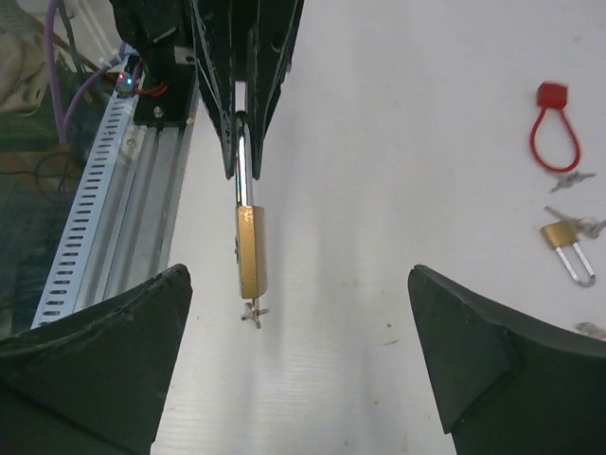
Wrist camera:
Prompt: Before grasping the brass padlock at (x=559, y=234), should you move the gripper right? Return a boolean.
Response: True

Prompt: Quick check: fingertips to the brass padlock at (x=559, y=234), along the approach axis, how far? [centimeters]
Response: 16.9 cm.

